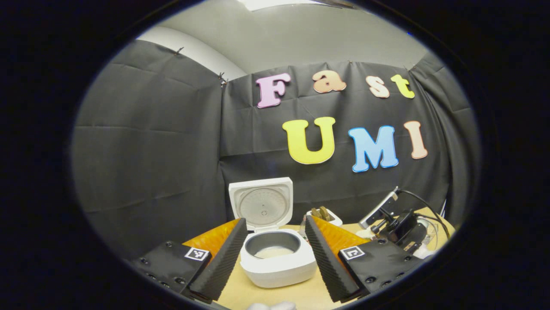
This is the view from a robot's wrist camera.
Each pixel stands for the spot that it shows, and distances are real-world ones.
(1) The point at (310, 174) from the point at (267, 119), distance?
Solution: 565 millimetres
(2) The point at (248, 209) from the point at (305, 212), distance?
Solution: 525 millimetres
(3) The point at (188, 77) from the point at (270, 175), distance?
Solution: 1127 millimetres
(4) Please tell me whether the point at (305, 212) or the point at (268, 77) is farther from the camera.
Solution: the point at (268, 77)
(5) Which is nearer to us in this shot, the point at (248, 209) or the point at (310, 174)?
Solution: the point at (248, 209)
